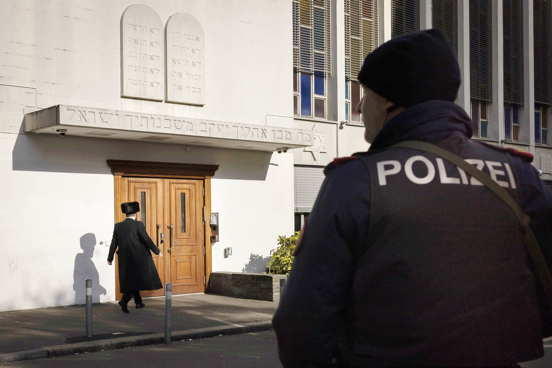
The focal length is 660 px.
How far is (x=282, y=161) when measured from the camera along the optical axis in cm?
1614

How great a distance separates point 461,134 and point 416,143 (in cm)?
13

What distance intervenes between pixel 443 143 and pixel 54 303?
1197 centimetres

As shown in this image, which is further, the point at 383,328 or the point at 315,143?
the point at 315,143

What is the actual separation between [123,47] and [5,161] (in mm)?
3284

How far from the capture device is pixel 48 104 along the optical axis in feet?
40.7

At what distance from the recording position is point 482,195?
1.56 metres

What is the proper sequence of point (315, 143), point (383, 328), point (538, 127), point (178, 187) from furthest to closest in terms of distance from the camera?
point (538, 127)
point (315, 143)
point (178, 187)
point (383, 328)

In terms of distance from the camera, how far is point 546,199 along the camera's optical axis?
1.75 m

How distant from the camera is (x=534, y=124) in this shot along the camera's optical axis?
2414 cm

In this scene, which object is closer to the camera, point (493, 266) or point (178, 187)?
point (493, 266)

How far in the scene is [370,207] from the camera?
1.51 metres

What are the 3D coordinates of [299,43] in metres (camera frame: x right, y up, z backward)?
(0.63, 3.82, -17.77)

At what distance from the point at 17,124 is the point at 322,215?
1165 cm

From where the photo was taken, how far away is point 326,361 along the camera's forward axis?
1.54 meters

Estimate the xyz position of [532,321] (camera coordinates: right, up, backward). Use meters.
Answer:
(0.62, -0.33, -1.59)

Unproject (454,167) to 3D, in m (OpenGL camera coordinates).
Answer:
(0.43, 0.04, -1.57)

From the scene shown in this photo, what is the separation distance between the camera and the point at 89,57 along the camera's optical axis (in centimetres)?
1295

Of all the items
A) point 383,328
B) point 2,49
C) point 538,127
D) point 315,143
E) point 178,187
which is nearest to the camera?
point 383,328

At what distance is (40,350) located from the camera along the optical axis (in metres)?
8.09

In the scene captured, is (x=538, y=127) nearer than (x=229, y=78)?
No

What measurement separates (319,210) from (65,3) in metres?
12.5

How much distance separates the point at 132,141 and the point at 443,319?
12.6 m
